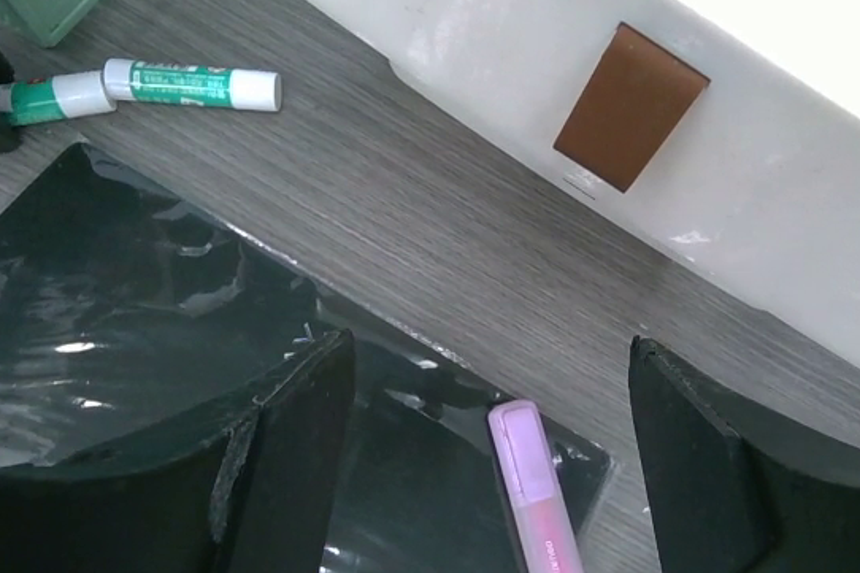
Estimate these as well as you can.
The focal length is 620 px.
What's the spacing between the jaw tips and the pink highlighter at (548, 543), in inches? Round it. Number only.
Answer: 6
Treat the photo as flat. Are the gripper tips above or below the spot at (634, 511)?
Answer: above
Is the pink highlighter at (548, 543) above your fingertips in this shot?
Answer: no
